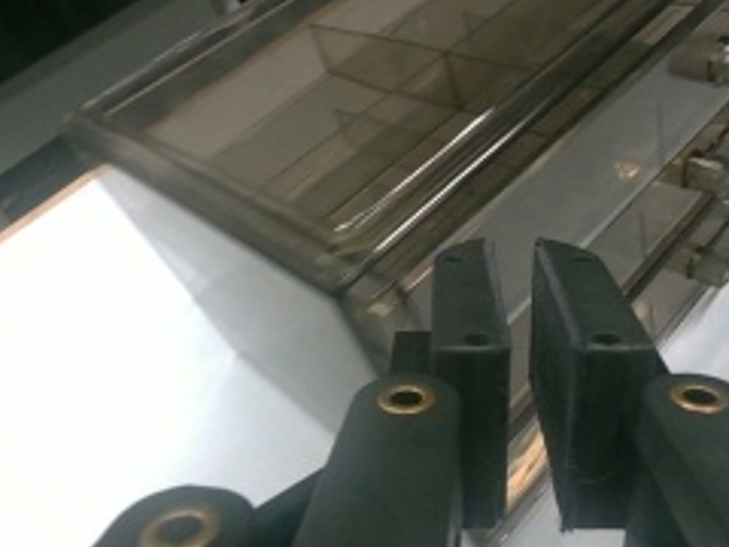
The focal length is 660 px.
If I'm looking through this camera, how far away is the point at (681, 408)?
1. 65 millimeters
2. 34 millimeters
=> 1
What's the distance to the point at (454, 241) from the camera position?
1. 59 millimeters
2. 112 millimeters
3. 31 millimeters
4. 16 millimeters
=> 2
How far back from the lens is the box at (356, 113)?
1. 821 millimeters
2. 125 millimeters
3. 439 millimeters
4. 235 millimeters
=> 4
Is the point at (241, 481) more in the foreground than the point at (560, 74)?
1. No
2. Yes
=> 1
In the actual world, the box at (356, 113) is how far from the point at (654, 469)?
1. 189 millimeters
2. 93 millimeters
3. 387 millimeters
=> 1
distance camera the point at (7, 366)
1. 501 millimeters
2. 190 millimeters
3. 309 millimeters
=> 3
